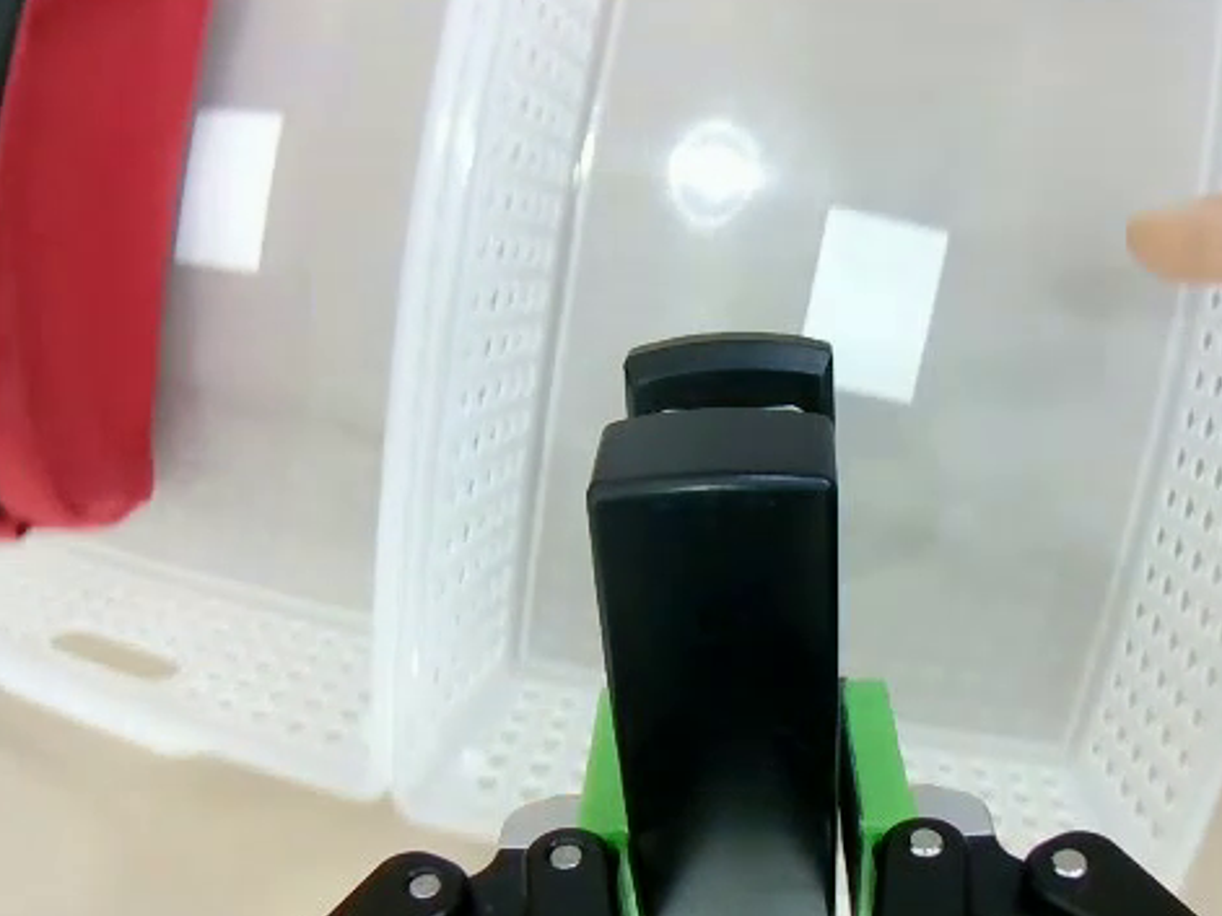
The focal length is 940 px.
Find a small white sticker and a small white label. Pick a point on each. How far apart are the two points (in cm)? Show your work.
Small white sticker: at (232, 146), depth ≈ 26.3 cm
Small white label: at (878, 263), depth ≈ 26.3 cm
Gap across the image ≈ 20.9 cm
Depth gap = 26.3 - 26.3 = 0.0 cm
Distance = √(gap across the image² + depth gap²) = √(20.9² + 0.0²) = 20.9 cm
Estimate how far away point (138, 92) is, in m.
0.225
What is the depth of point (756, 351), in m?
0.131
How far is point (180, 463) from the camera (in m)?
0.287
